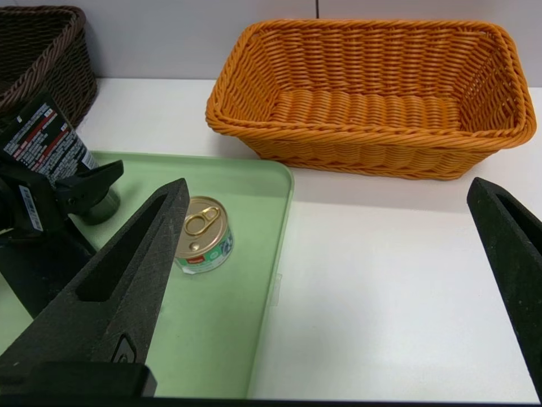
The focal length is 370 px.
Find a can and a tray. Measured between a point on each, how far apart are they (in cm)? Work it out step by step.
Can: pixel (205, 235), depth ≈ 32.7 cm
Tray: pixel (200, 358), depth ≈ 29.5 cm
Offset across the image ≈ 9.7 cm
Depth offset = 32.7 − 29.5 = 3.2 cm
Straight-line distance = √(offset across the image² + depth offset²) = √(9.7² + 3.2²) = 10.2 cm
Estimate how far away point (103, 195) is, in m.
0.349
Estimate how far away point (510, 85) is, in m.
0.341
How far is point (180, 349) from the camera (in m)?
0.301
